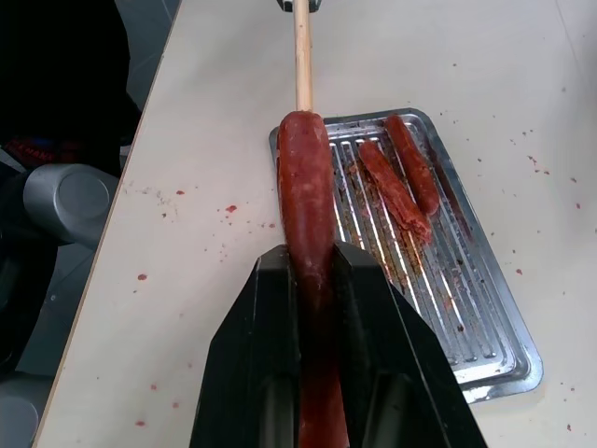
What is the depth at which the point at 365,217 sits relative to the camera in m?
0.27

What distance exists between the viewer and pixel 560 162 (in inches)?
11.28

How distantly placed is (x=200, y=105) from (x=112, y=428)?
0.817 ft

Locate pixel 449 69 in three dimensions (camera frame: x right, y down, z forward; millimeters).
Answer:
(142, -139, 331)

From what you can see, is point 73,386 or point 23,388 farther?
point 23,388

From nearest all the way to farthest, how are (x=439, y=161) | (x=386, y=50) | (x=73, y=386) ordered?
(x=73, y=386) < (x=439, y=161) < (x=386, y=50)

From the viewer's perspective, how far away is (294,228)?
0.09 m

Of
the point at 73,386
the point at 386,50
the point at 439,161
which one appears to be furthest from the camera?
the point at 386,50

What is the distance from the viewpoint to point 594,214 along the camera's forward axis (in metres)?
0.27

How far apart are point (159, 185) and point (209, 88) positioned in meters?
0.10

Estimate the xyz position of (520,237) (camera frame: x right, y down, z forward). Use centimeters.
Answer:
(16.4, 1.0, 26.2)

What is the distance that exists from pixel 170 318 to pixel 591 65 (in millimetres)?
417

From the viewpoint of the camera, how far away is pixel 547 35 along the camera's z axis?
35.0 cm

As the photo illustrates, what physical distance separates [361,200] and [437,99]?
0.12m

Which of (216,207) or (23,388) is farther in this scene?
(23,388)

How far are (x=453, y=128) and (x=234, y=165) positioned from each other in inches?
7.16

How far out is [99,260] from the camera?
26.2cm

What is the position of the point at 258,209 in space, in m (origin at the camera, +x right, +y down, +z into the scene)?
(-0.025, -0.010, 0.276)

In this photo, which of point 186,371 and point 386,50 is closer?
point 186,371

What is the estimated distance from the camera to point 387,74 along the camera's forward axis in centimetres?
32.9

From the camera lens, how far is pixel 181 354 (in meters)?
0.24

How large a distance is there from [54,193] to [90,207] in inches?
1.48

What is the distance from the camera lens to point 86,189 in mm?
403
